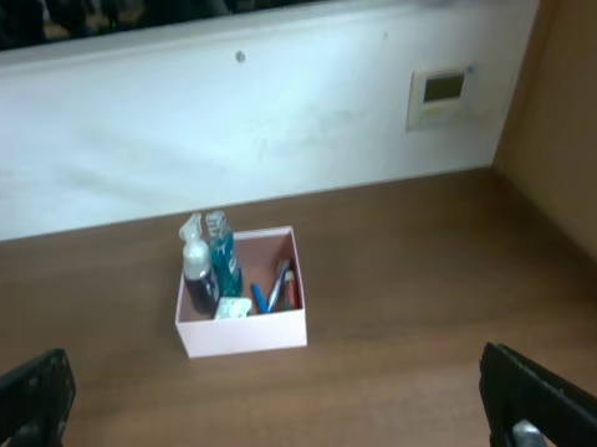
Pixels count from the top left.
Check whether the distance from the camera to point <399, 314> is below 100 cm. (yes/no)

Yes.

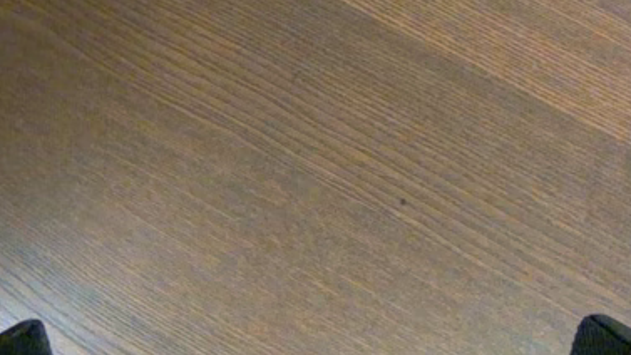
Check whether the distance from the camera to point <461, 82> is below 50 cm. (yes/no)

Yes.

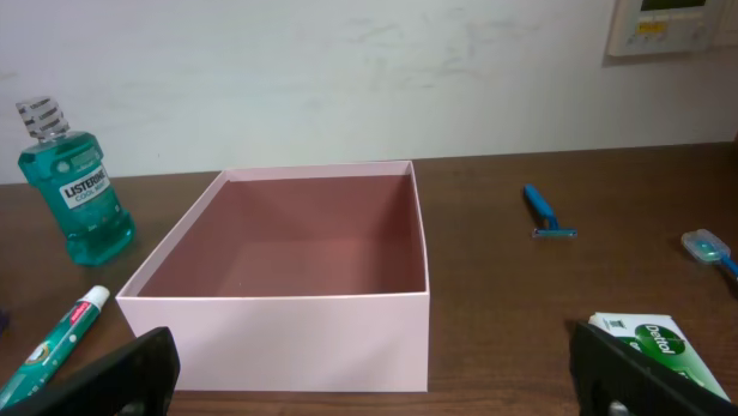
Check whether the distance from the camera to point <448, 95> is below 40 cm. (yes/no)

No.

